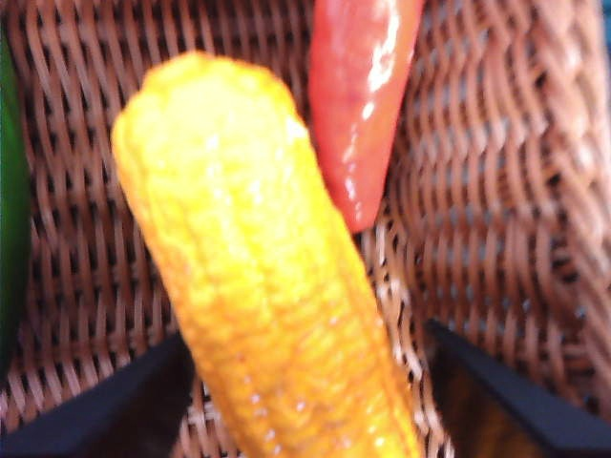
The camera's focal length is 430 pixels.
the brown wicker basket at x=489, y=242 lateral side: right
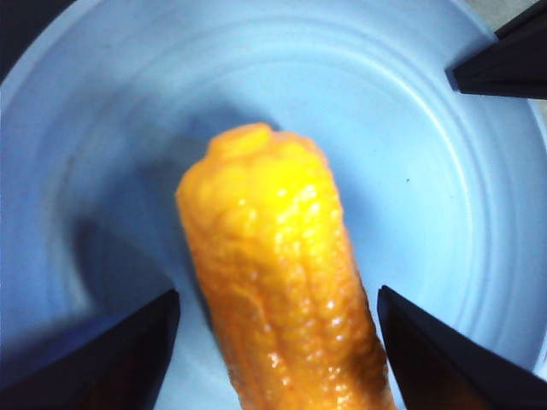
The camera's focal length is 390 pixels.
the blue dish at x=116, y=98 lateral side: left
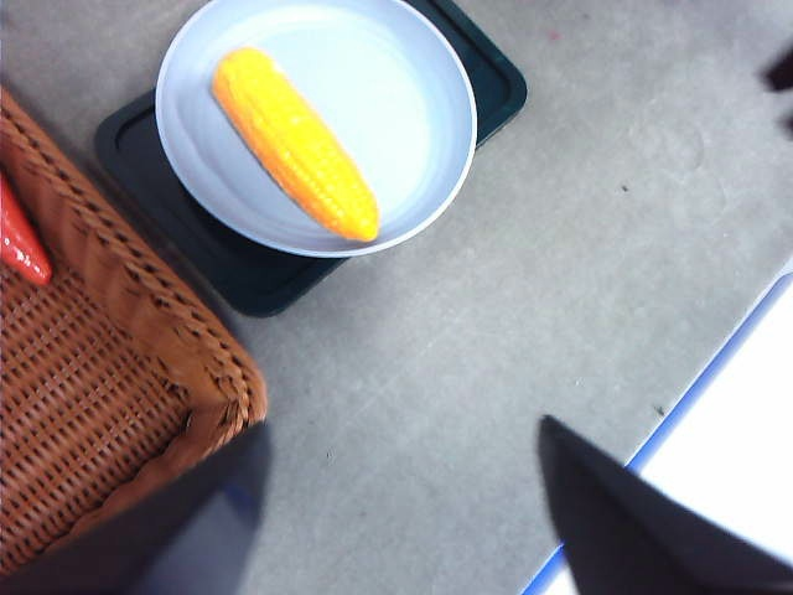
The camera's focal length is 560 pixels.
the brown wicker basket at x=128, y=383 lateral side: left
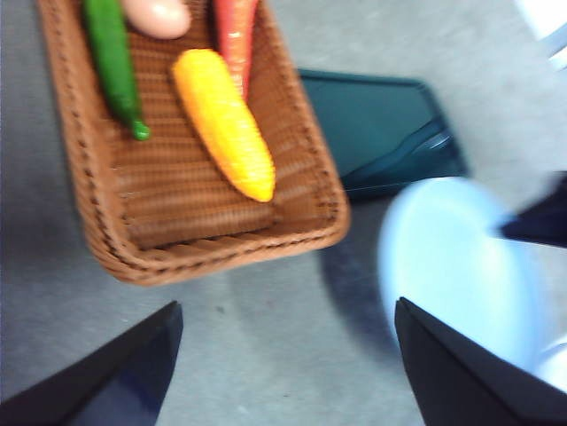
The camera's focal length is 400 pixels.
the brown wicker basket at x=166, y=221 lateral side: left
